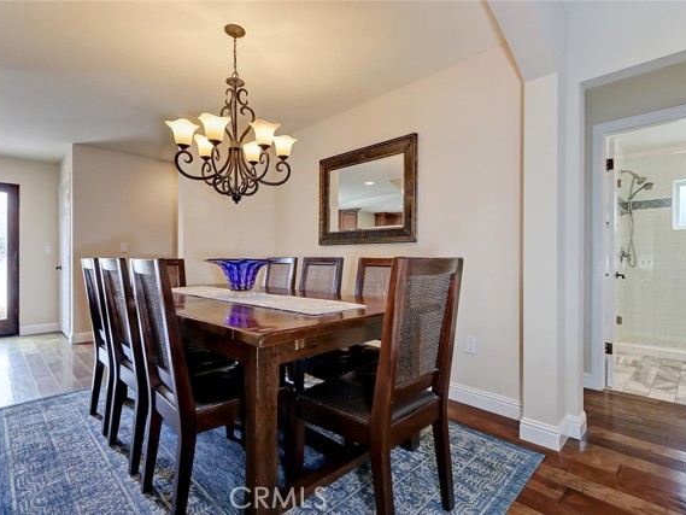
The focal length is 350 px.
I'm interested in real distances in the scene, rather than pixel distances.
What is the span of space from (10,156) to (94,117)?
2260 millimetres

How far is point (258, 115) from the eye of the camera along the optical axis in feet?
11.1

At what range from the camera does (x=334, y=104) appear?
10.4 ft

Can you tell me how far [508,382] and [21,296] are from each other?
19.1ft

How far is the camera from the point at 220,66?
8.12ft

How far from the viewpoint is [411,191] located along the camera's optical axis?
2695 mm

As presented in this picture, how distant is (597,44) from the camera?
1.86 metres

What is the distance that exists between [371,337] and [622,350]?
379cm

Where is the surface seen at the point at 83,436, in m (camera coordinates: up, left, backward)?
(-1.02, 1.47, -2.02)

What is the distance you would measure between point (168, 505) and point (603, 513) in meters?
1.75

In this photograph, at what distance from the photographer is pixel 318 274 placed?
256cm

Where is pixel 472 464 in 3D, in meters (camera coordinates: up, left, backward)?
(-1.01, -0.63, -1.68)

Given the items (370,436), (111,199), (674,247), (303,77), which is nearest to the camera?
(370,436)

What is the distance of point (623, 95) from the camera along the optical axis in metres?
2.48

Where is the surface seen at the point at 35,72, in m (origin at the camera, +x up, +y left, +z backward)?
(1.33, 2.22, -2.57)

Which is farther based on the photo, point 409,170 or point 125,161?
point 125,161

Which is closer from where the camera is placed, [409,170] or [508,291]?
[508,291]

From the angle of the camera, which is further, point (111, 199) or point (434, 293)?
point (111, 199)

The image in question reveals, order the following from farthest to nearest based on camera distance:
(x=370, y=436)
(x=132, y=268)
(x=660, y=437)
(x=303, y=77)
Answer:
(x=303, y=77)
(x=660, y=437)
(x=132, y=268)
(x=370, y=436)

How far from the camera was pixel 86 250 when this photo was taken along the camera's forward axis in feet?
13.7

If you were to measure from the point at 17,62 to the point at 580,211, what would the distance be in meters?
3.76

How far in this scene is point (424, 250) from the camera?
263cm

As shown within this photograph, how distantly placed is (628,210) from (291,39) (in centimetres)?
402
